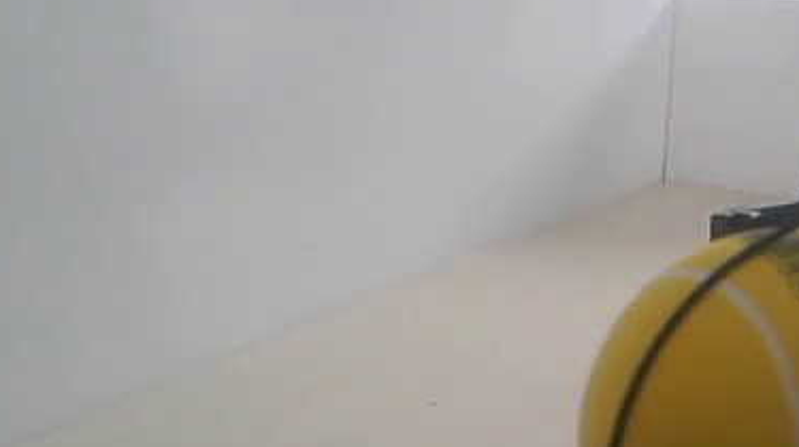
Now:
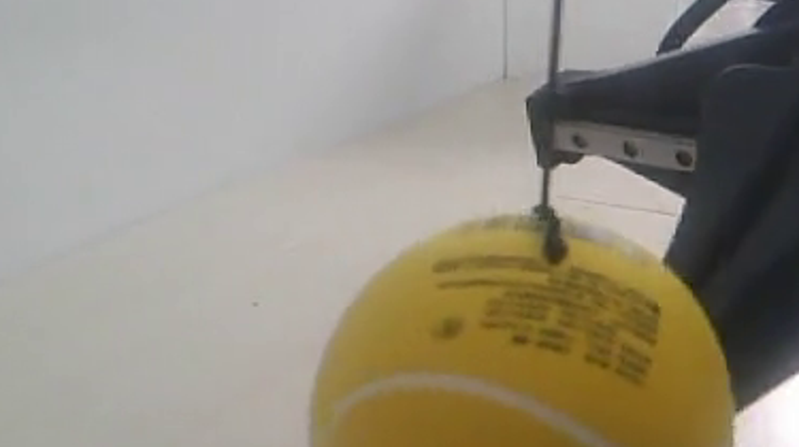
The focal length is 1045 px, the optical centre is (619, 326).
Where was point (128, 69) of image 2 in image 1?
[325, 173]
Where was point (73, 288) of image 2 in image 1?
[260, 382]
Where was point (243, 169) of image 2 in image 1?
[418, 267]
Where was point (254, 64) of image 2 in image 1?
[436, 169]
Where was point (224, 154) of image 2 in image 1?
[402, 253]
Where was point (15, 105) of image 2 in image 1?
[224, 207]
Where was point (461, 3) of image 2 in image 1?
[628, 109]
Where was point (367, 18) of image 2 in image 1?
[541, 124]
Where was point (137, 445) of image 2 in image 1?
out of view
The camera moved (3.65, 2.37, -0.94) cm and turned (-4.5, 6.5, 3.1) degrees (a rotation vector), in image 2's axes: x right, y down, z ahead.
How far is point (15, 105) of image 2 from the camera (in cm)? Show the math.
Match in image 1: (224, 207)
Lens distortion: too large to triangulate
Depth ≈ 68.8 cm
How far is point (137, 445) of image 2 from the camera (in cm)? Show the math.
Match in image 1: out of view, so can't triangulate
Depth ≈ 54.0 cm
